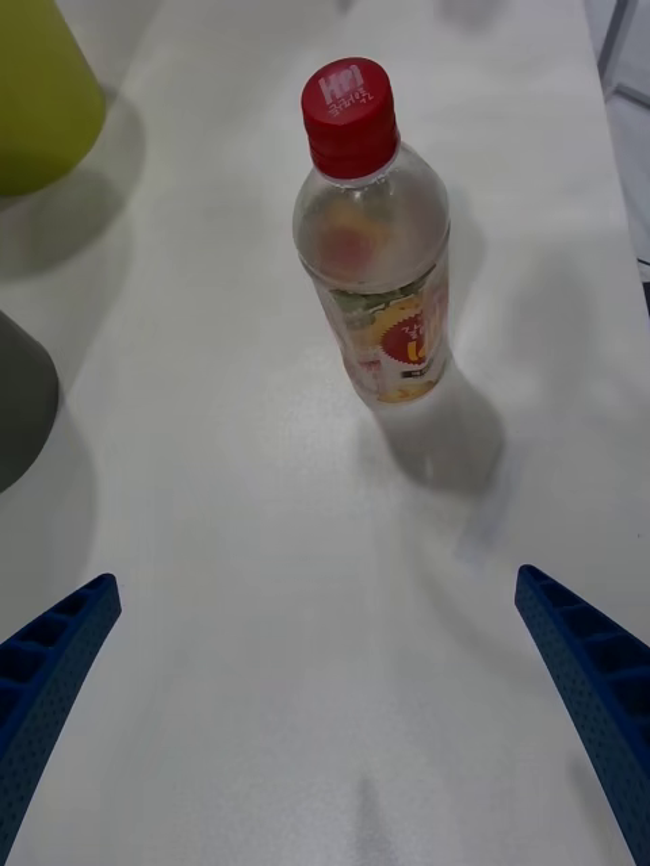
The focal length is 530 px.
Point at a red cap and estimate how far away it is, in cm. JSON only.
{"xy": [348, 115], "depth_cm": 16.8}
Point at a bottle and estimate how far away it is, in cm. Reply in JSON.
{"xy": [373, 233], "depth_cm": 20.6}
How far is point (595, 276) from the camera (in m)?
0.351
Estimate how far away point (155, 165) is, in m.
0.465
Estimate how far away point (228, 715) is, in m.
0.319
